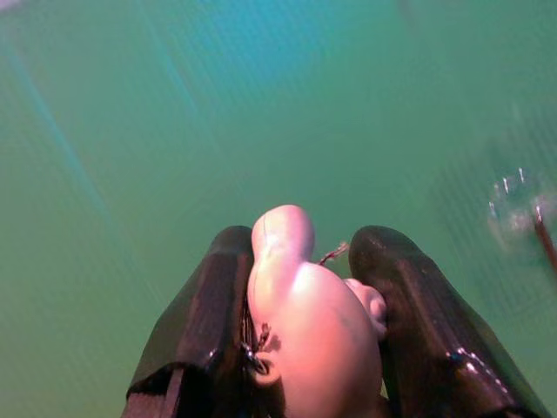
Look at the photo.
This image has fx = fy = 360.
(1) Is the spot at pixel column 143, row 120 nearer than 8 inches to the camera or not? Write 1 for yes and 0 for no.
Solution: 1
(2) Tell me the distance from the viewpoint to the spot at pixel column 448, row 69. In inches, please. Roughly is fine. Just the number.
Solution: 4
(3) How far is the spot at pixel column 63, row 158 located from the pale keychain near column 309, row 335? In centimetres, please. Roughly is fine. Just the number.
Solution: 10
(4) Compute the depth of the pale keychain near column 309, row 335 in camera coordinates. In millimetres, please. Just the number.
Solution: 59
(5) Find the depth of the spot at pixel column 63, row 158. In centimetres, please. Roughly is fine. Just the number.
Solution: 11
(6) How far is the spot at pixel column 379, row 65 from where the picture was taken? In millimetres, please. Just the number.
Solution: 113
